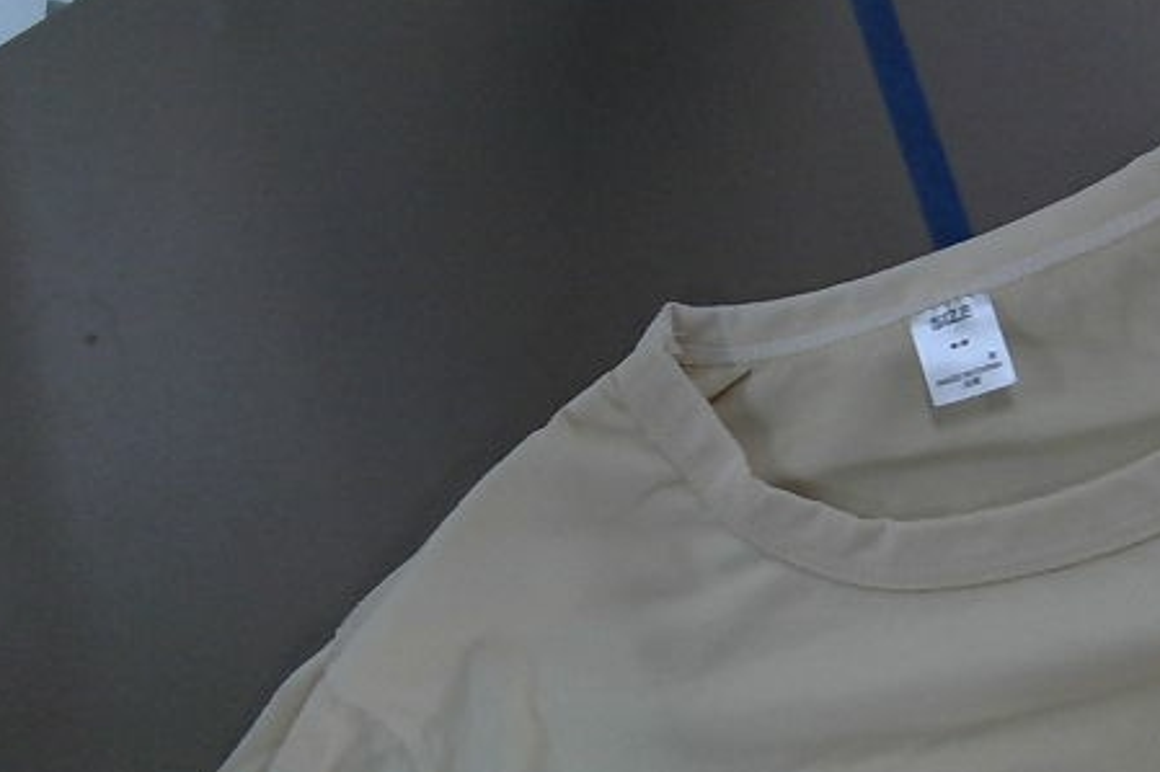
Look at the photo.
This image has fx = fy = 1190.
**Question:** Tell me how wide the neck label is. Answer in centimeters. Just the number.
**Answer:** 2.1

